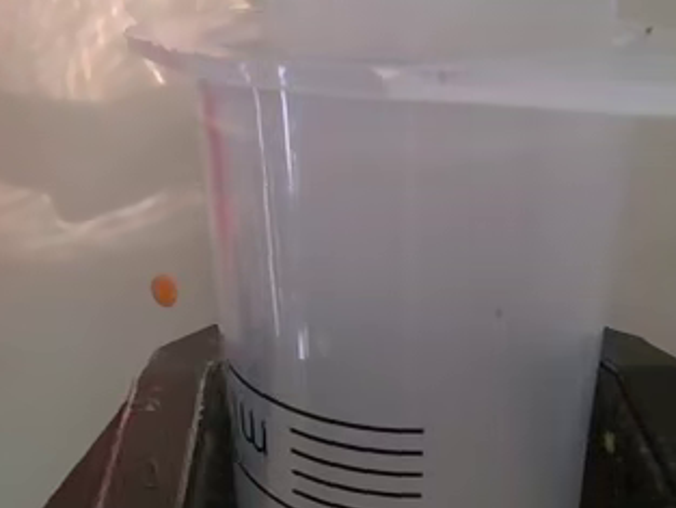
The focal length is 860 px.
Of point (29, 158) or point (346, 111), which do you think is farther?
point (29, 158)

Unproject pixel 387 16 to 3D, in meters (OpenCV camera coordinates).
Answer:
(0.004, -0.019, 0.068)

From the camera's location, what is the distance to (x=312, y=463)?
0.075 meters

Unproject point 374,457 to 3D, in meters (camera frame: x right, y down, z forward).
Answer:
(0.003, 0.017, 0.073)

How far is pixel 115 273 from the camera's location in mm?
132

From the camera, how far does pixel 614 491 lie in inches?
2.97

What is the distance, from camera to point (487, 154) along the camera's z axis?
2.65 inches

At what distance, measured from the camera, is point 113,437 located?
0.239ft

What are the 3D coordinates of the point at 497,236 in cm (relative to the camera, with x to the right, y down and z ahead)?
(1.3, -0.1, 6.9)

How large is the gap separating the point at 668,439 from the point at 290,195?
3.7 centimetres

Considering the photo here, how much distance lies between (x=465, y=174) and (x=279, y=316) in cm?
2.0

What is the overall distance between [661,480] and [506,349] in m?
0.016

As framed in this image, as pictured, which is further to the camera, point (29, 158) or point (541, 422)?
point (29, 158)

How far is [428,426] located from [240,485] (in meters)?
0.021

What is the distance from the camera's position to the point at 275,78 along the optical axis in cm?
6.8

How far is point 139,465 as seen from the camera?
0.228 ft

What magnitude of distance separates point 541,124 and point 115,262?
0.268ft

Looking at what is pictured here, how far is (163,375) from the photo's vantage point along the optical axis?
0.081 meters

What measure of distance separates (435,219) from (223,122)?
0.81 inches

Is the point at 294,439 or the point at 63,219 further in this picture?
the point at 63,219

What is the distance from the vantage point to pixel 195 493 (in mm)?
67
